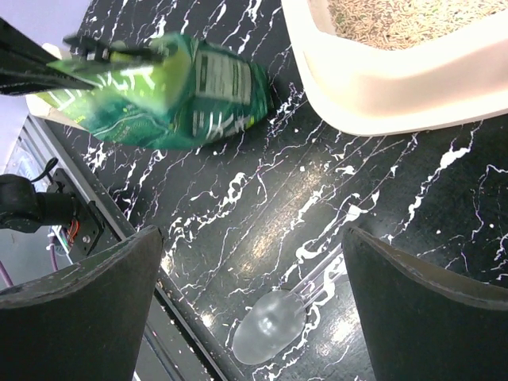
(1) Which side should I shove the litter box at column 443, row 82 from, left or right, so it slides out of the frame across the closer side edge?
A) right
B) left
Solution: B
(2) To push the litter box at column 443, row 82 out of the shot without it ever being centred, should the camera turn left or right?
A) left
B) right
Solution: A
